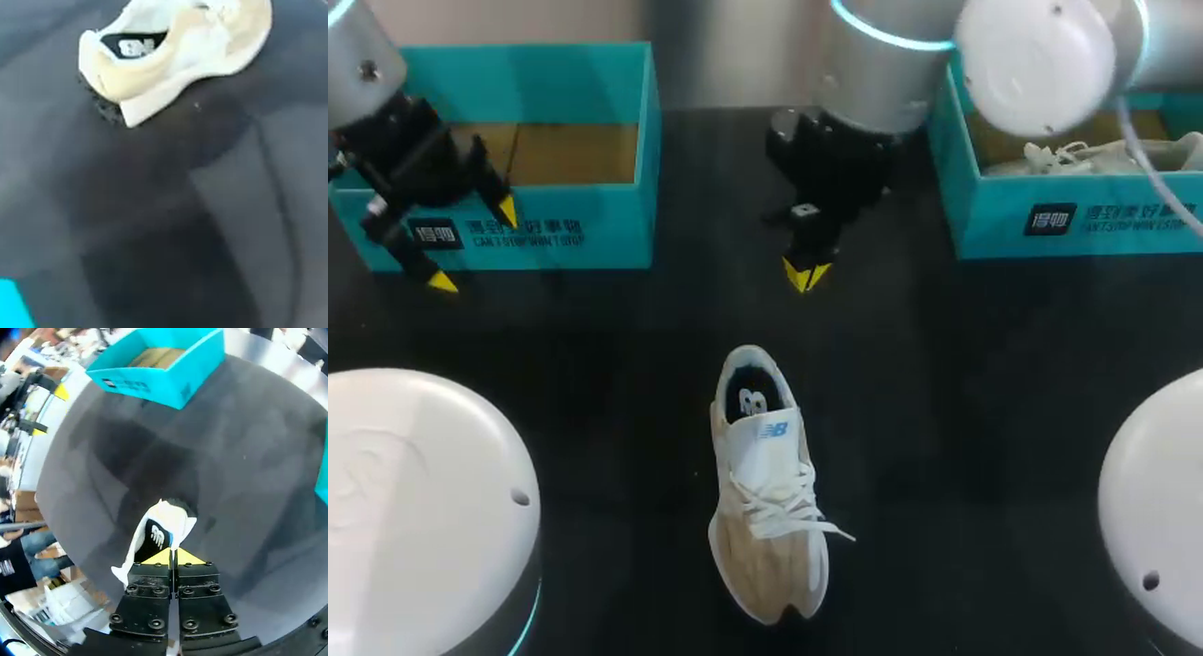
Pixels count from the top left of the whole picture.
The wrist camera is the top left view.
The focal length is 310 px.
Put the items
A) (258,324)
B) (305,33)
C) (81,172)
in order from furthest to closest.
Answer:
(305,33), (81,172), (258,324)

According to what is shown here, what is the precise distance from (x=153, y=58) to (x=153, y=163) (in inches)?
4.72

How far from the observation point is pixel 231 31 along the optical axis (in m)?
0.352

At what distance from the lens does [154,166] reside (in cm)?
35.1

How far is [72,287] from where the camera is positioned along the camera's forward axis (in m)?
0.308

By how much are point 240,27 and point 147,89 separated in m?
0.149

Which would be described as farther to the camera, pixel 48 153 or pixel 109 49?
pixel 48 153

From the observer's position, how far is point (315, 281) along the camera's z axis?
280 mm

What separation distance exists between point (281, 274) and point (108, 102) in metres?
0.273

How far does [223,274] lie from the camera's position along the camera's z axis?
296 mm

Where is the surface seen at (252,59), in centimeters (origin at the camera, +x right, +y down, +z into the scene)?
(12.1, -14.9, 39.7)

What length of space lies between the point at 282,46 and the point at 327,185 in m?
0.215

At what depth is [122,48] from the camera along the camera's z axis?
320 millimetres

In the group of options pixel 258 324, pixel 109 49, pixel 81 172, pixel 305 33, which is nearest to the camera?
pixel 258 324

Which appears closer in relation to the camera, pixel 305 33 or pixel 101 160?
pixel 101 160

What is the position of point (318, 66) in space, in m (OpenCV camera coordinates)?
(0.218, -0.149, 0.385)

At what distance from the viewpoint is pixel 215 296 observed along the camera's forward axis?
0.944 feet

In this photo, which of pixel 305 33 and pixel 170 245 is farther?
pixel 305 33

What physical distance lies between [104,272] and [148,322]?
0.073 m

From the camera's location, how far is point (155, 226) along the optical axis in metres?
0.324

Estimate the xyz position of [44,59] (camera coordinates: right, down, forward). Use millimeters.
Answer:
(-191, -176, 450)

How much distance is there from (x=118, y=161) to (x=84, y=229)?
0.291ft

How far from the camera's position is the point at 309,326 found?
0.262 metres
